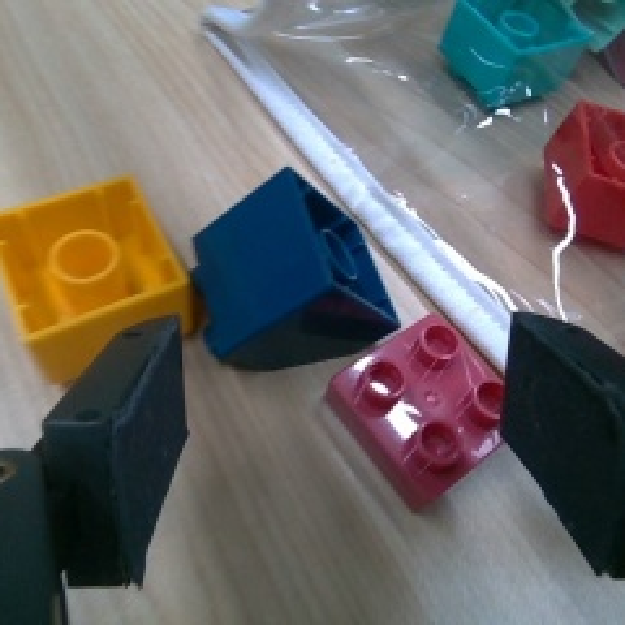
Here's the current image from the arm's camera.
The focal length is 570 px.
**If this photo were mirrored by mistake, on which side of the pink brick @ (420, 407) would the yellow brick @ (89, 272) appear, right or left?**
right

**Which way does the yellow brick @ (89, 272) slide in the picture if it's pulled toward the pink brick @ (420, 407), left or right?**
right

